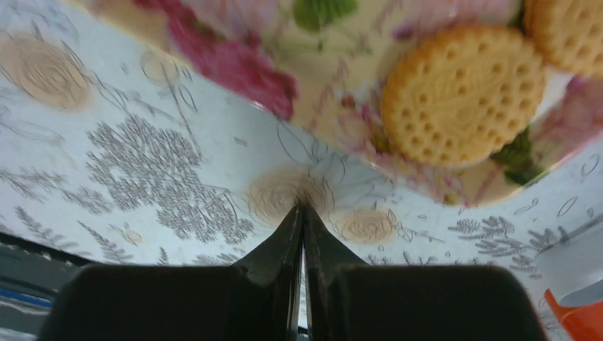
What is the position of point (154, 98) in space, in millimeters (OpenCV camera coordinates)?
(-56, -28, 114)

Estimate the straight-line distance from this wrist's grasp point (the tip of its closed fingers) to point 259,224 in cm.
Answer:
2.5

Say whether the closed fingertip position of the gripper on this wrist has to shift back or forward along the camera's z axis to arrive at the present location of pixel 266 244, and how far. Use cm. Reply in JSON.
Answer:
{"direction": "back", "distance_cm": 5.5}

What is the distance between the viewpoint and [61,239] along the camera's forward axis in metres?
0.171

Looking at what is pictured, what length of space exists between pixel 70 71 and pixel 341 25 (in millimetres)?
96

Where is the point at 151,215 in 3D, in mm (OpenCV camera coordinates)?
(-78, 21, 156)

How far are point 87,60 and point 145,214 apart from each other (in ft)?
0.257

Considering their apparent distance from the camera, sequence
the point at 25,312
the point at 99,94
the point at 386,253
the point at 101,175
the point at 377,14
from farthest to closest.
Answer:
the point at 25,312
the point at 386,253
the point at 101,175
the point at 99,94
the point at 377,14

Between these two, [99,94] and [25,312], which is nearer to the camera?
[99,94]

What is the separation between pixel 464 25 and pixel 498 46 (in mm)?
12

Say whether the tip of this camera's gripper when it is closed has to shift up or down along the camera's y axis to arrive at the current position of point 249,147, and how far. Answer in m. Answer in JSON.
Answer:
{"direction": "up", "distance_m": 0.029}

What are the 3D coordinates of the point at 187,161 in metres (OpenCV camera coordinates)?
(-0.051, -0.005, 0.133)

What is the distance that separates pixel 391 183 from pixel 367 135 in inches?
1.44

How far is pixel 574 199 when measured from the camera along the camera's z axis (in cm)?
14.0

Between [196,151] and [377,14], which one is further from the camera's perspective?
[196,151]

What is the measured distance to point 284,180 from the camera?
0.454ft

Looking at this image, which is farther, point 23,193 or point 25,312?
point 25,312

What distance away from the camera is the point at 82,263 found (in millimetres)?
184

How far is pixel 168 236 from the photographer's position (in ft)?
0.543

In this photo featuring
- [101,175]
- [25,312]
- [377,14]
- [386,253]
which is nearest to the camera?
[377,14]

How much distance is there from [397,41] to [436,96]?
21 millimetres

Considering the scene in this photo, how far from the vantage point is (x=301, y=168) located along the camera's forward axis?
0.133 metres

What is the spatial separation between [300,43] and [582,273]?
0.571 feet

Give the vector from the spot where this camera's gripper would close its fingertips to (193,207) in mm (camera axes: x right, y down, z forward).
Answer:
(-54, -2, 2)

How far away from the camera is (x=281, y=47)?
9.8cm

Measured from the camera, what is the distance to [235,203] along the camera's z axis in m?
0.148

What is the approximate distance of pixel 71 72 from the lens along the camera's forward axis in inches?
4.26
